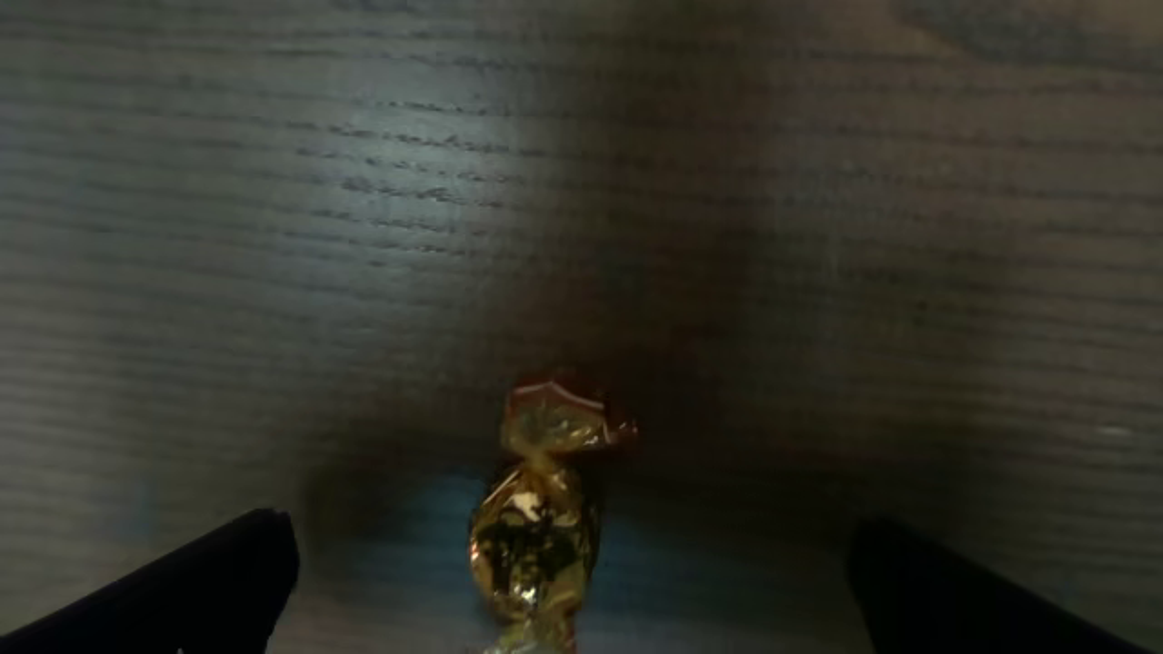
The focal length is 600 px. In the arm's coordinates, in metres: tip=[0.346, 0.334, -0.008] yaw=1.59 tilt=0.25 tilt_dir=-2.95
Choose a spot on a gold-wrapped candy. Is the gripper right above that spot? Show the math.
Gold-wrapped candy: at (542, 513)
Going straight down, the gripper lands at: (579, 515)
Offset right in the picture: about -0.005 m
Offset up in the picture: about 0.005 m
Picture right, in the arm's axes = (cos(yaw), sin(yaw)) = (cos(1.59), sin(1.59)) = (-0.019, 1.000)
Picture up, in the arm's axes = (-sin(yaw), cos(yaw)) = (-1.000, -0.019)
Move = offset right * picture right + offset up * picture up = -0.005 * (-0.019, 1.000) + 0.005 * (-1.000, -0.019) = (-0.005, -0.005) m
Goal = tip + move = (0.346, 0.334) + (-0.005, -0.005) = (0.341, 0.329) m
Length of the move = sqrt((-0.005)^2 + (-0.005)^2) = 0.007 m
Lined up (within 0.02 m)? 0.007 < 0.02, so yes
